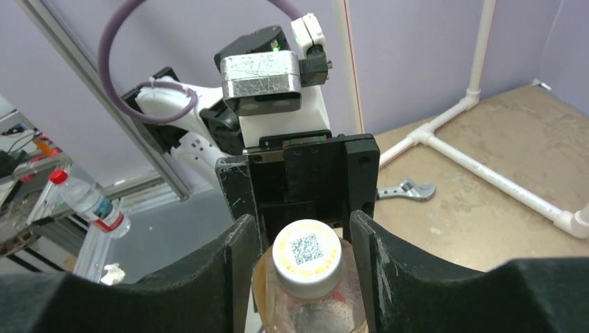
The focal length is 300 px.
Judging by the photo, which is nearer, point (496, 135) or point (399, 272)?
point (399, 272)

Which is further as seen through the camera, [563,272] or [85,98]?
[85,98]

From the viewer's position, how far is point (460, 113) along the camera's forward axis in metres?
0.796

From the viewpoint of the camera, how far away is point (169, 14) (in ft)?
1.745

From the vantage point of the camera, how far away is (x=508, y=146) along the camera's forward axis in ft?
2.225

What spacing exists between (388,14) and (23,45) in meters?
0.695

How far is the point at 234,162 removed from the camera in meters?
0.188

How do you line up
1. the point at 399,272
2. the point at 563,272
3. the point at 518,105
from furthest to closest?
the point at 518,105 > the point at 399,272 > the point at 563,272

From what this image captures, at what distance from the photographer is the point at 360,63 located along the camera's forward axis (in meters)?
0.678

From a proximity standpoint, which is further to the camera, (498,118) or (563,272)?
(498,118)

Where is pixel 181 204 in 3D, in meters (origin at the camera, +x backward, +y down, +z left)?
(-0.771, 0.088, 0.303)

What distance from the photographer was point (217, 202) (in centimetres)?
74.2

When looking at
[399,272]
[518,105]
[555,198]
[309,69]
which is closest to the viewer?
[399,272]

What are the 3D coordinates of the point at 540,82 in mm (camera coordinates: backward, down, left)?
(-787, -231, -634)

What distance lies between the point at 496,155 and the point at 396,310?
2.359 feet

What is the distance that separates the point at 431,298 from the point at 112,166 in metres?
0.806

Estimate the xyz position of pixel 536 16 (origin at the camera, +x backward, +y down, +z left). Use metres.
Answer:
(-0.702, -0.363, -0.557)

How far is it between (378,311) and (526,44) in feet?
2.997

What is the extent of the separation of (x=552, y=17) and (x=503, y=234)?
561mm

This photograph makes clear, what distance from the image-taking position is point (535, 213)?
1.830 ft

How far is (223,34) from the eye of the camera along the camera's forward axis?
1.871ft

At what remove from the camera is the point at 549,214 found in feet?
1.754

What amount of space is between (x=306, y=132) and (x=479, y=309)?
0.531 feet
